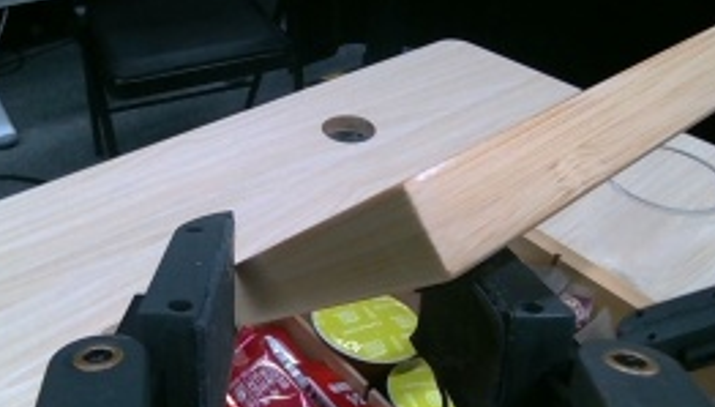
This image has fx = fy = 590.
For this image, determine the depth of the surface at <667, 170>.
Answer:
40.6 cm
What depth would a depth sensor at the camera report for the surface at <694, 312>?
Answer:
23.8 cm
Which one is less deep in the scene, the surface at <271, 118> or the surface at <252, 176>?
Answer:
the surface at <252, 176>
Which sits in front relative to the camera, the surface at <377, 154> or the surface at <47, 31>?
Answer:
the surface at <377, 154>
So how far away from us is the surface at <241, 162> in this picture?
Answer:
50.4 cm
